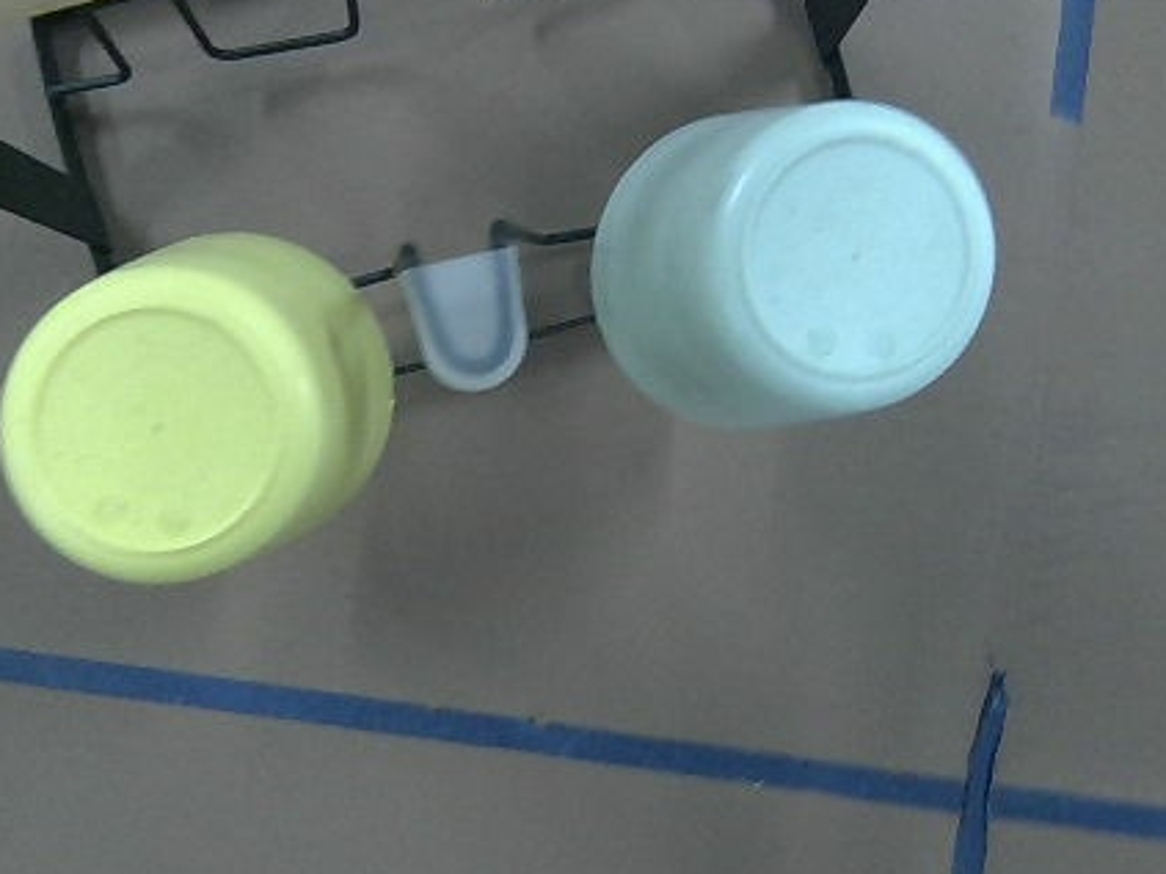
The real width of the yellow cup near (199, 403) is roughly 2.2 inches.
The yellow cup near (199, 403) lies at roughly 9.1 inches from the camera.
